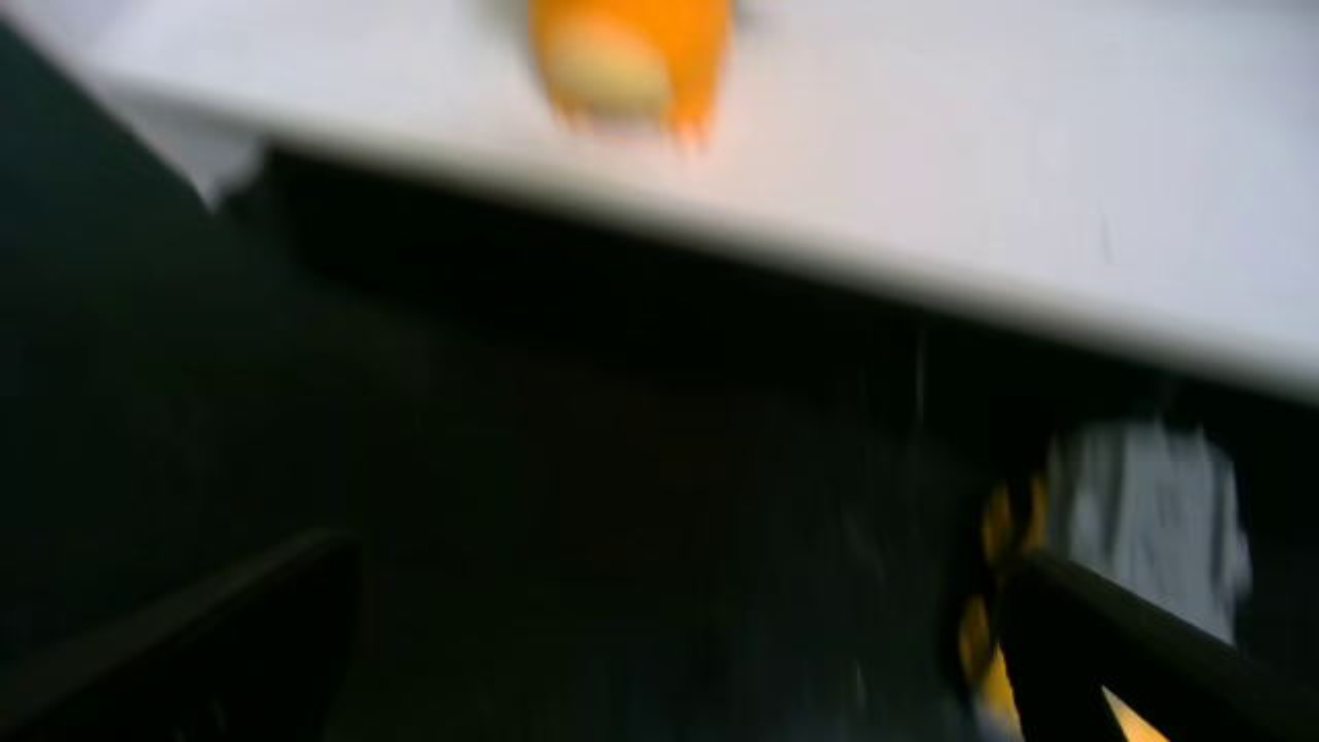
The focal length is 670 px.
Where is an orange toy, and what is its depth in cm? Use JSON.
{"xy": [629, 52], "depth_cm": 19.8}
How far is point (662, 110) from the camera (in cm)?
22.6
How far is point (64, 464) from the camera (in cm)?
31.3
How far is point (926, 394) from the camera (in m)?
0.29
